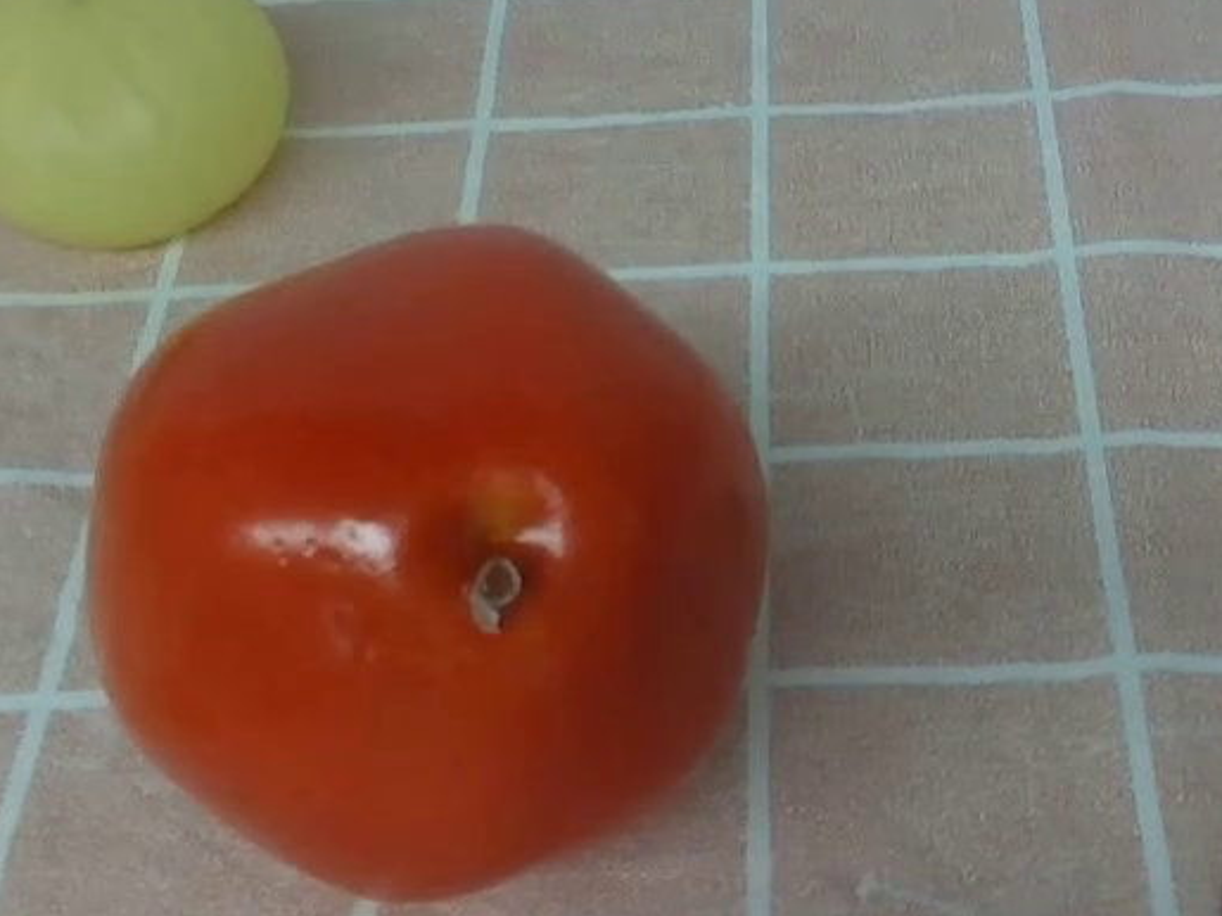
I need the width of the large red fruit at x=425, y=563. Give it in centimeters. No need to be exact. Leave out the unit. 8
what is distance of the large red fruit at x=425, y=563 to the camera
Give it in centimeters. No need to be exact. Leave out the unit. 22
